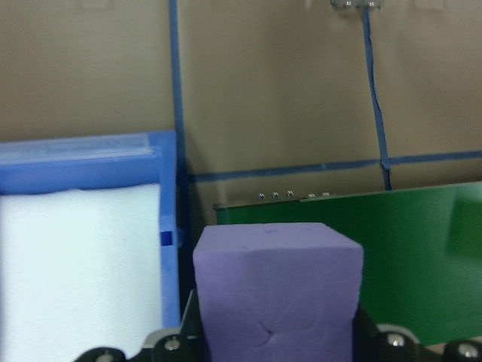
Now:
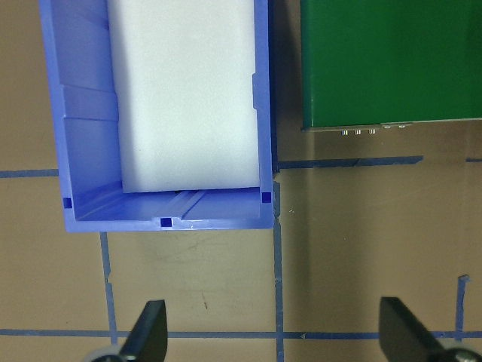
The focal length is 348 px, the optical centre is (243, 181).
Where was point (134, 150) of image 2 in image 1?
out of view
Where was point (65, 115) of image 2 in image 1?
out of view
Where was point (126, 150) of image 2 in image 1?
out of view
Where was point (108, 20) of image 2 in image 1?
out of view
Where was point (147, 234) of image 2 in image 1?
out of view
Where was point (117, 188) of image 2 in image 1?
out of view
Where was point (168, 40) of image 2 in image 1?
[64, 272]
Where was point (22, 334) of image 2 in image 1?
out of view
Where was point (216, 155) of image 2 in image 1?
out of view
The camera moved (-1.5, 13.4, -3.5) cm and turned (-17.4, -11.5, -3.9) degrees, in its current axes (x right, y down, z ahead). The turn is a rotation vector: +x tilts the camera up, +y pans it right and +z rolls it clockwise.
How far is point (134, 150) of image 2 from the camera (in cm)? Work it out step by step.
Match in image 1: out of view, so can't triangulate
Depth by eye: about 42.9 cm
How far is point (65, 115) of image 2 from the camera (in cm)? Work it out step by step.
Match in image 1: out of view, so can't triangulate
Depth by eye: about 32.5 cm
